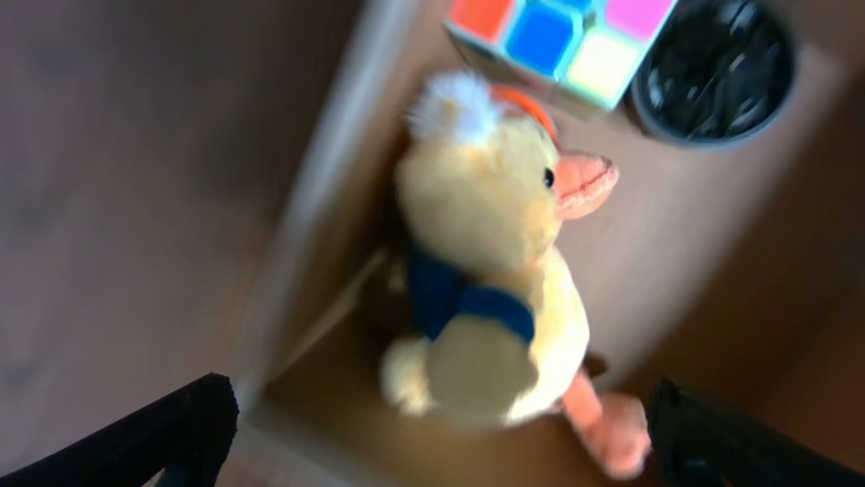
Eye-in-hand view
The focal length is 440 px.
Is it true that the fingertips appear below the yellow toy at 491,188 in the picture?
Yes

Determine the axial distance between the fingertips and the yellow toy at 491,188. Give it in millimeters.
49 mm

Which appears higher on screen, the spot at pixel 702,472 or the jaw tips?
The jaw tips

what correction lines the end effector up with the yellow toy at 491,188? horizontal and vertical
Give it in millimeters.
Right: 17 mm; up: 31 mm

